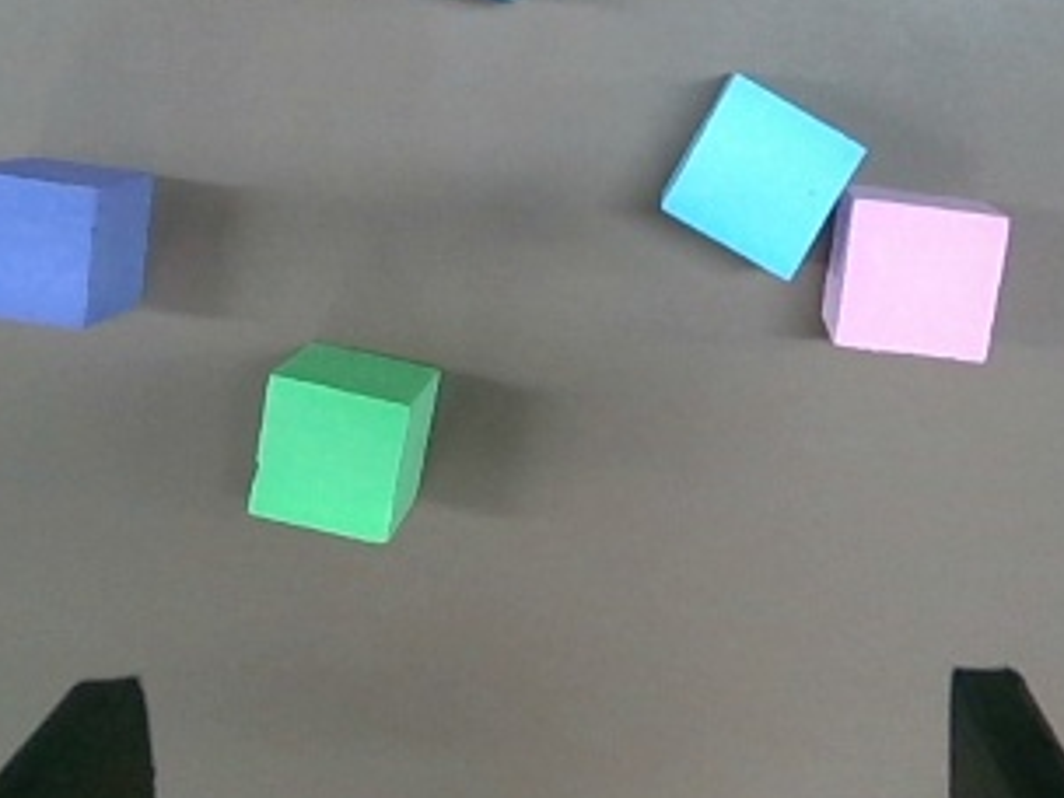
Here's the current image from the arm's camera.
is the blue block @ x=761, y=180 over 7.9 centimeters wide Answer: nope
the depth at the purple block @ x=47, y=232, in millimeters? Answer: 541
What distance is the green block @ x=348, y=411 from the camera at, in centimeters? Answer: 53.4
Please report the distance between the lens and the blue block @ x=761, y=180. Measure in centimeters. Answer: 53.4
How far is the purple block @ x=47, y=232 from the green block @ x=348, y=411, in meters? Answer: 0.141
